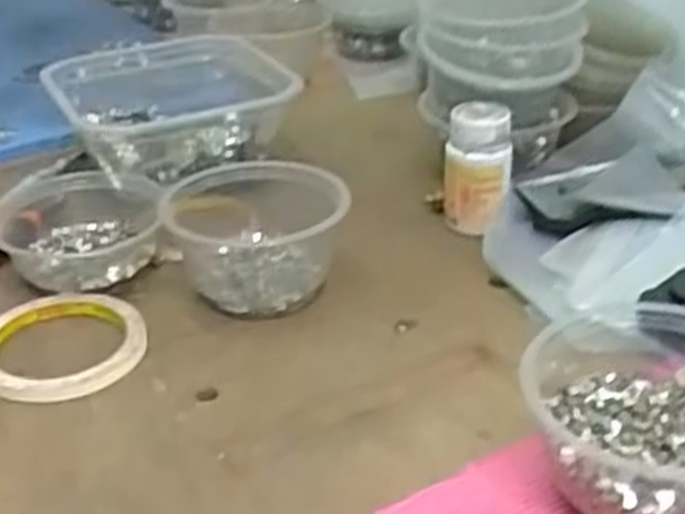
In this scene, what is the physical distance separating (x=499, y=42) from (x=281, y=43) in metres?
0.26

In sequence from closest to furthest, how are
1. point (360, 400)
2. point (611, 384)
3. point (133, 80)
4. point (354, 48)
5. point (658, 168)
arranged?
point (611, 384) < point (360, 400) < point (658, 168) < point (133, 80) < point (354, 48)

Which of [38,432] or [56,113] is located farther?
[56,113]

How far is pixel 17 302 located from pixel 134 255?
0.08 meters

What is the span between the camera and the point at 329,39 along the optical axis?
1001 millimetres

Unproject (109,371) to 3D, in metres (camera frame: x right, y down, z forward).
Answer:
(-0.128, 0.063, 0.537)

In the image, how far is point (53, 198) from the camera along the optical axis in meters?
0.67

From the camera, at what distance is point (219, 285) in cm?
60.4

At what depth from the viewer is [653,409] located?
0.45 meters

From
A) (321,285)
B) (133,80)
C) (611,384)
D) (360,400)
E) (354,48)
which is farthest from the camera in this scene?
(354,48)

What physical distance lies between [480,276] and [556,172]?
132 millimetres

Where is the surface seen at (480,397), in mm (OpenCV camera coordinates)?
(73, 75, 525)

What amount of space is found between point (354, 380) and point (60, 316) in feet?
0.62

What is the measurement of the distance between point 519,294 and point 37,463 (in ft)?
0.98

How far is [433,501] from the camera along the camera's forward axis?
44.4 cm

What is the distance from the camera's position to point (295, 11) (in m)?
1.07

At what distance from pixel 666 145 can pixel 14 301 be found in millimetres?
469

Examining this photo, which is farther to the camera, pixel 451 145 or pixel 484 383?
pixel 451 145

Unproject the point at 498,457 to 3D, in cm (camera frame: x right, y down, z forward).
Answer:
(7.4, 9.5, 46.9)

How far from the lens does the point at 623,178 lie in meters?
0.67

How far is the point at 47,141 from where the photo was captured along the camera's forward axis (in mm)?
784

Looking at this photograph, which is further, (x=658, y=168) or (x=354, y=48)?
(x=354, y=48)

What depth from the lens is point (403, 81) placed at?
3.043 ft
